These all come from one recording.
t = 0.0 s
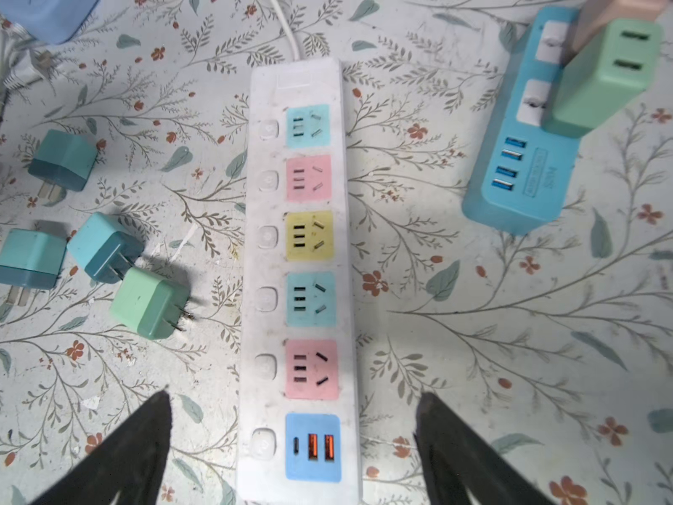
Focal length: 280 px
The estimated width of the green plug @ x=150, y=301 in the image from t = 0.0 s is 2.0 inches.
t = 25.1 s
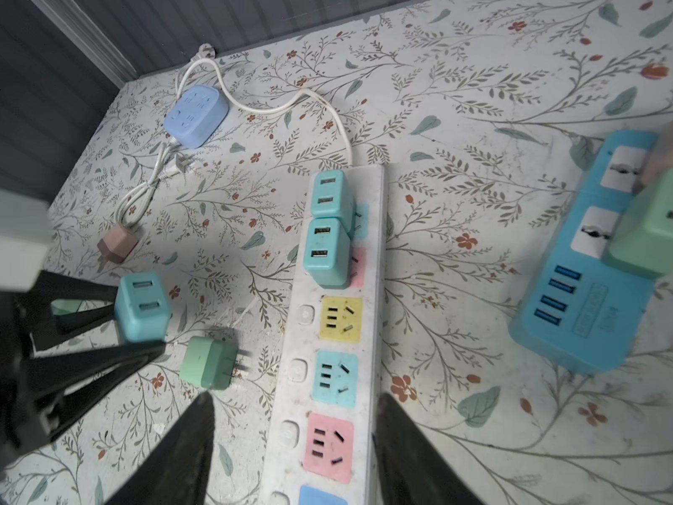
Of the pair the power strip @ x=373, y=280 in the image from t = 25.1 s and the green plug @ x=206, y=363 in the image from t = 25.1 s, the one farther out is the green plug.
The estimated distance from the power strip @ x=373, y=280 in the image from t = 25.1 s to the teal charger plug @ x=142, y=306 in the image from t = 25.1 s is 6.8 inches.
